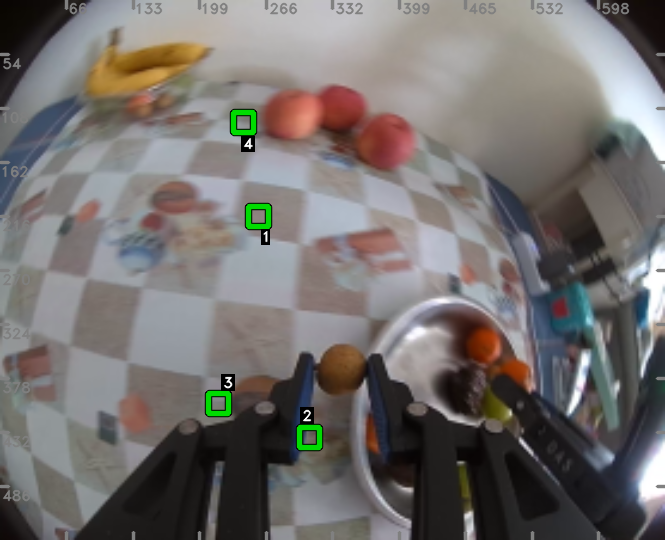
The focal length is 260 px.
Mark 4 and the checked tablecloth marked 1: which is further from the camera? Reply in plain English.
My answer is mark 4.
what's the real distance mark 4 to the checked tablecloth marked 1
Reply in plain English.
Estimated: 7 inches.
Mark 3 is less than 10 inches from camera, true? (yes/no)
yes
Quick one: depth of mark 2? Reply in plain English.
Roughly 7 inches.
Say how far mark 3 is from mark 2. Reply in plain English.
About 3 inches.
